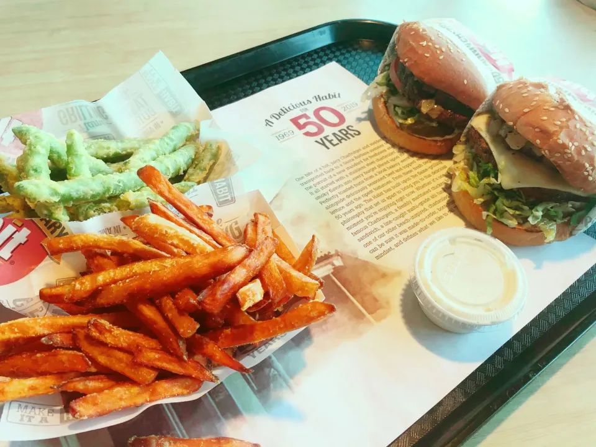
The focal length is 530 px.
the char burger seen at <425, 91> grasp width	9 cm
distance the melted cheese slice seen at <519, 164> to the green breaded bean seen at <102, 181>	26 cm
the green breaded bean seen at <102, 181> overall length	9 cm
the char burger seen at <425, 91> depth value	39 cm
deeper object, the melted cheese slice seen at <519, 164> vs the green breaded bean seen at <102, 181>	The melted cheese slice
